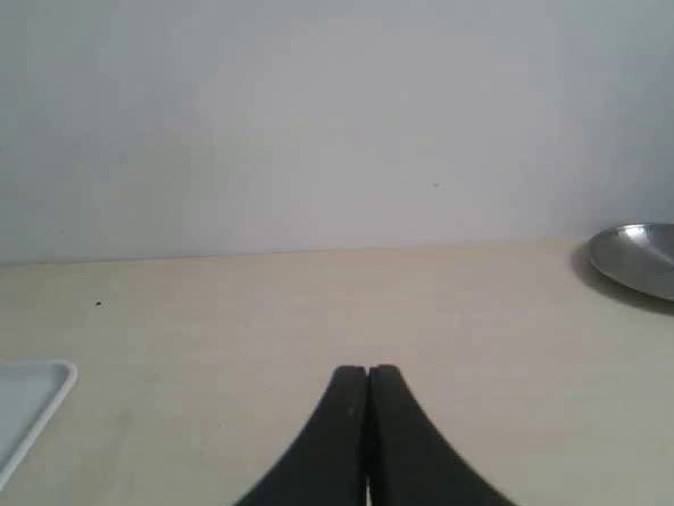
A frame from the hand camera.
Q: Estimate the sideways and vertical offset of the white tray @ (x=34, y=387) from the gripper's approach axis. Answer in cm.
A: Left: 26.5 centimetres, down: 19.2 centimetres
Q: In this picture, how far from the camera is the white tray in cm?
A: Roughly 46.2 centimetres
